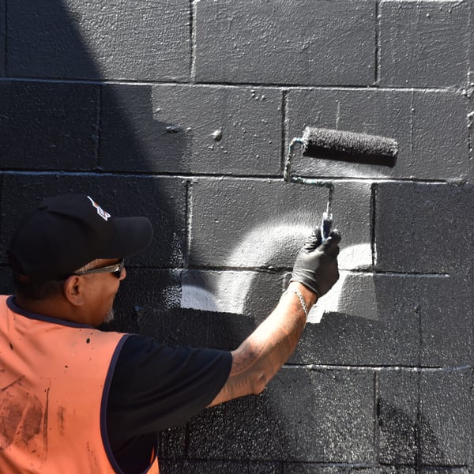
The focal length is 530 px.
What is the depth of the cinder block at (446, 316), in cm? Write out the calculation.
Edges: (446, 276), (445, 367)
True size ≈ 38.1 cm
Size in the image = √((446 - 445)² + (367 - 276)²) = 91 px
Depth = focal length · true size / size in the image = 530 · 38.1 / 91 = 221.9 cm
